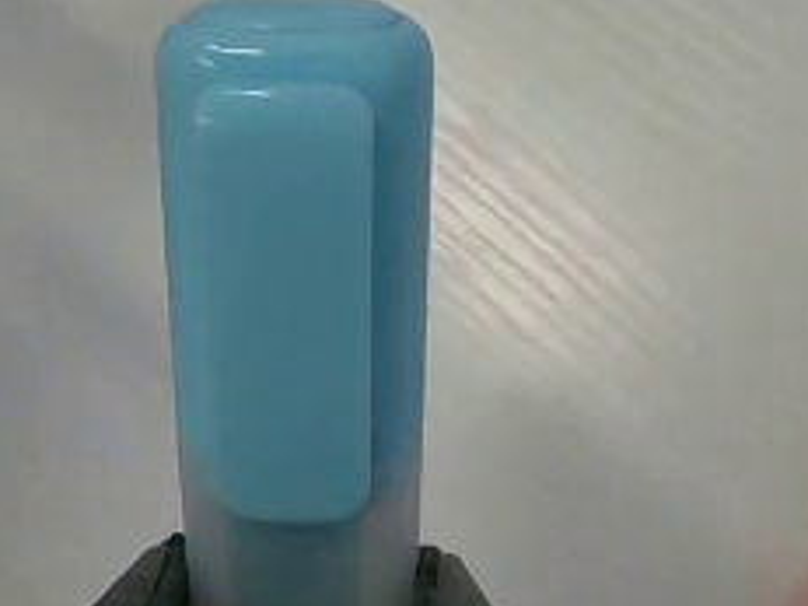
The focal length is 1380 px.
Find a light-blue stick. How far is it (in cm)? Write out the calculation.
Pixel: (295, 383)
Endpoints: (187, 502), (414, 502)
Size in the image = 414 - 187 = 227 px
Physical size ≈ 2.1 cm
Distance = focal length * physical size / size in the image = 1380 * 2.1 / 227 = 12.8 cm
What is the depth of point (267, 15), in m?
0.114
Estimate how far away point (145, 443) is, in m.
0.295
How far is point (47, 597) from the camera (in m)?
0.298
